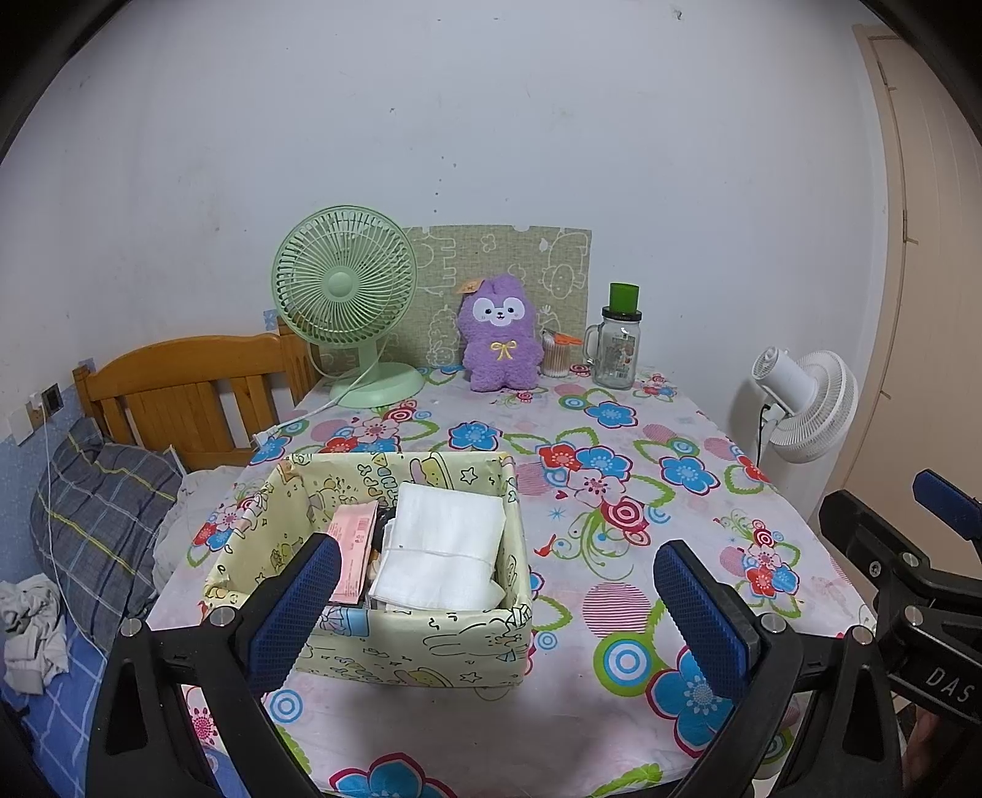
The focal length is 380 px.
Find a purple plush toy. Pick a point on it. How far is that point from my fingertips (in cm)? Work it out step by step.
Where the fingertips would meet: pixel (494, 527), depth ≈ 13.1 cm
Purple plush toy: pixel (496, 320), depth ≈ 64.6 cm
Ahead = object depth − fingertip depth = 64.6 − 13.1 = 51.5 cm
Right of the fingertips ≈ 0.3 cm
Down from the fingertips ≈ -22.6 cm
Straight-line distance = √(ahead² + right² + down²) = √(51.5² + 0.3² + (-22.6)²) = 56.2 cm
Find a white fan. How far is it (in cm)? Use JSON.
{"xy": [813, 389], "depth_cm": 64.1}
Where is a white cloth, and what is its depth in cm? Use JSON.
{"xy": [441, 544], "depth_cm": 22.7}
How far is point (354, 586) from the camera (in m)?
0.243
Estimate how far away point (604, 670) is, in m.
0.228
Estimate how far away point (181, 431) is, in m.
0.762
